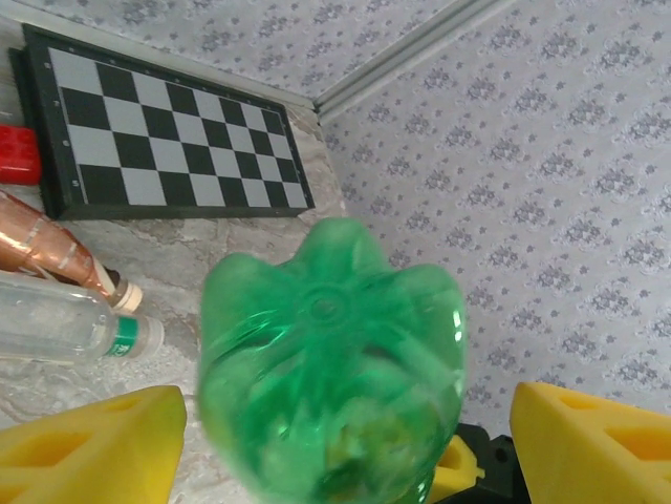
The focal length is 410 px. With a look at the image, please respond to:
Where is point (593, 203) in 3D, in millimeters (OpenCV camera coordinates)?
(397, -77, 639)

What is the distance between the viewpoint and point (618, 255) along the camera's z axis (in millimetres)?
630

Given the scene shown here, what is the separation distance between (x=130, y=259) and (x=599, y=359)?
2.291ft

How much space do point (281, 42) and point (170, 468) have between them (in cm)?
68.4

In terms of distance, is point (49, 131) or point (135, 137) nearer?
point (49, 131)

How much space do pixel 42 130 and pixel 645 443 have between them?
0.47 meters

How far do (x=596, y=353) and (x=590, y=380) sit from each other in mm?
48

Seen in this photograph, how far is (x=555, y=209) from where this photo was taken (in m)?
0.67

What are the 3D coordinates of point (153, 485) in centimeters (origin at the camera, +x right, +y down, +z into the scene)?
(-3.7, 4.6, 8.0)

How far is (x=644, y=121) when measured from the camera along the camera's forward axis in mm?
592

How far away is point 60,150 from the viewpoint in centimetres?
36.6

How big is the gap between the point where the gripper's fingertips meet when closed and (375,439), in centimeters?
1.3

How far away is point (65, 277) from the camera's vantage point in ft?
1.09

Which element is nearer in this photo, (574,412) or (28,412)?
(574,412)

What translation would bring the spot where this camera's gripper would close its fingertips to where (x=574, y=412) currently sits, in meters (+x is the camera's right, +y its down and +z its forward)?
(0.041, -0.006, -0.020)

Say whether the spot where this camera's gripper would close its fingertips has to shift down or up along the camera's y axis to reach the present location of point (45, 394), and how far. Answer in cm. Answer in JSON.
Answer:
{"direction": "down", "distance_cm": 8.2}

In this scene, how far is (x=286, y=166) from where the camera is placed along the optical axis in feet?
2.04

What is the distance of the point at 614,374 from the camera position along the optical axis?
64.9cm

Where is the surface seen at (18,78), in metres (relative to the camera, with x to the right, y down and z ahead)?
(-0.310, -0.168, 0.392)

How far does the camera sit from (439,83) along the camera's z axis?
0.75 meters

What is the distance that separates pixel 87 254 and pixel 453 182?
605mm

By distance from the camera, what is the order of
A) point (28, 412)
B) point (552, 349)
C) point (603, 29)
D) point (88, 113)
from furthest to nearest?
point (552, 349) → point (603, 29) → point (88, 113) → point (28, 412)

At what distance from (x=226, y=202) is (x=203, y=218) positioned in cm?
4.1

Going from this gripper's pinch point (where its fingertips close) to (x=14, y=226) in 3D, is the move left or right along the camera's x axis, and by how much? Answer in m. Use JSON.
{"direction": "left", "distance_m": 0.244}

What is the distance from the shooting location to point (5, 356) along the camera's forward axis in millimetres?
286

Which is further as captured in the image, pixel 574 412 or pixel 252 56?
pixel 252 56

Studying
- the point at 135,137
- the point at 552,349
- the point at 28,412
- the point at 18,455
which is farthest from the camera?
the point at 552,349
